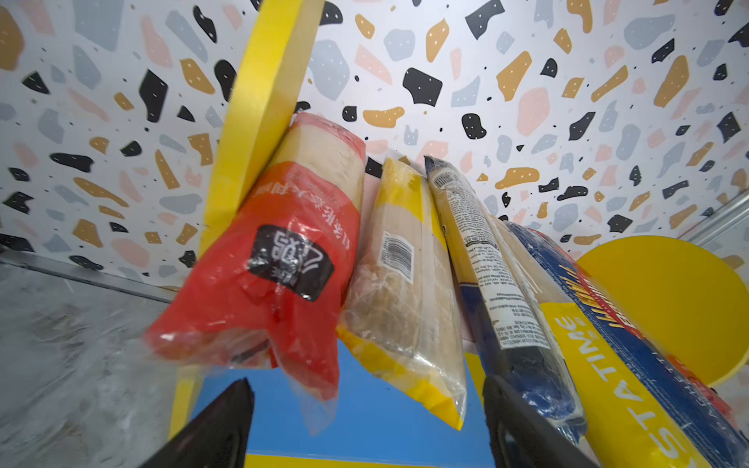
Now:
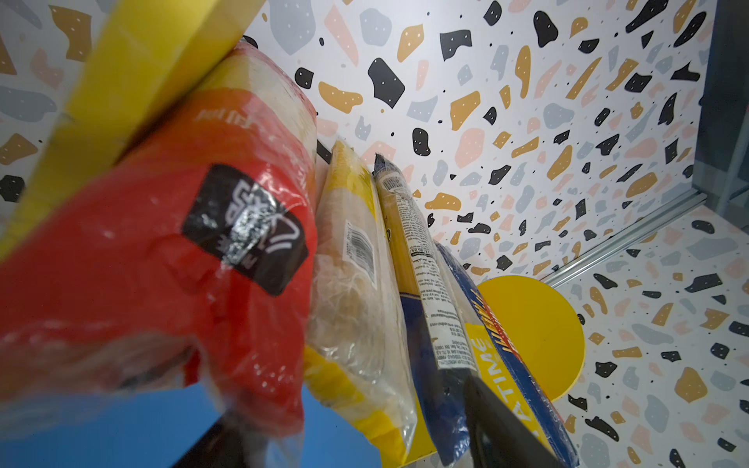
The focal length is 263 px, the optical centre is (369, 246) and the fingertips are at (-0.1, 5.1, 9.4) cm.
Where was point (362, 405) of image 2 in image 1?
[406, 376]
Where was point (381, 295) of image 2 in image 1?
[419, 287]
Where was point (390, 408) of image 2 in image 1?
[434, 379]
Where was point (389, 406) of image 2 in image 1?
[433, 378]
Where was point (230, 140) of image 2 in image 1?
[271, 206]
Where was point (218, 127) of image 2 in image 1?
[266, 198]
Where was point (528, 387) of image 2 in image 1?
[650, 365]
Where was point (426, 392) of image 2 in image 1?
[494, 369]
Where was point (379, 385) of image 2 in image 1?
[416, 360]
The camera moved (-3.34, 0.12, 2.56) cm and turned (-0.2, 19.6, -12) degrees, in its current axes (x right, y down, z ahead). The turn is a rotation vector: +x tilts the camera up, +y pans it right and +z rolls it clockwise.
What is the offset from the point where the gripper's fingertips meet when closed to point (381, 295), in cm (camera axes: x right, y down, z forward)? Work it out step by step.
In image 1: (419, 287)
Lens distortion: small
Corrected for the turn = (419, 287) rotated by (0.2, -19.6, 12) degrees = (319, 286)
Shift in x = 319 − 381 = -62 px
Pixels from centre = 319 − 369 = -50 px
Depth = (focal length × move right − pixels from centre × move ahead) ÷ shift = (263 × (-3.34) − (-50) × 2.56) ÷ (-62) = (-878.42 − (-128)) ÷ (-62) = -750.42 ÷ (-62) = 12.1 cm
Right of the camera ≈ 0.5 cm
Down from the camera ≈ 2.1 cm
Offset = (right, down, depth) − fingertips = (0.5, 2.1, 12.1) − (-0.1, 5.1, 9.4) = (0.6, -3.0, 2.7) cm
Between the fingers? no
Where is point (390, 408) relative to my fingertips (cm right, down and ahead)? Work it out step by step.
In image 1: (434, 379)
Lens distortion: small
Corrected for the turn = (434, 379) rotated by (0.2, -19.6, 12) degrees = (315, 378)
Shift in x = 315 − 390 = -75 px
Pixels from centre = 315 − 369 = -54 px
Depth = (focal length × move right − pixels from centre × move ahead) ÷ shift = (263 × (-3.34) − (-54) × 2.56) ÷ (-75) = (-878.42 − (-138.24)) ÷ (-75) = -740.18 ÷ (-75) = 9.9 cm
Right of the camera ≈ 0.8 cm
Down from the camera ≈ 5.7 cm
Offset = (right, down, depth) − fingertips = (0.8, 5.7, 9.9) − (-0.1, 5.1, 9.4) = (0.9, 0.6, 0.5) cm
Between the fingers? yes
